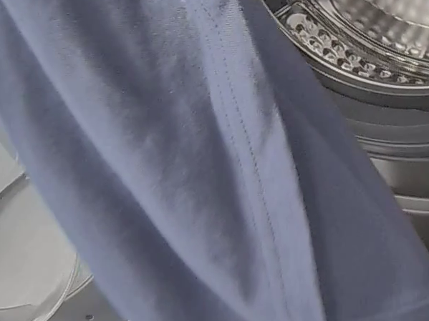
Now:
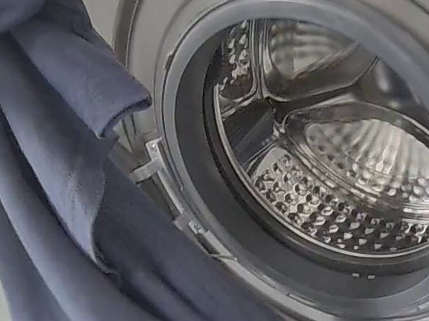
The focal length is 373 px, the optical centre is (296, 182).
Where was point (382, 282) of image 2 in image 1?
out of view
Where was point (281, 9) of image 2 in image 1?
out of view
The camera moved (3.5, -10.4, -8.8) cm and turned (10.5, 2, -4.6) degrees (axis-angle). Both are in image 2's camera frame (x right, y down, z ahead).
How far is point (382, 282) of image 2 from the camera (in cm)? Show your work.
In image 1: out of view, so can't triangulate
Estimated depth ≈ 37.2 cm
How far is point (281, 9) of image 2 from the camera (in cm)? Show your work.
In image 1: out of view, so can't triangulate
Estimated depth ≈ 23.7 cm
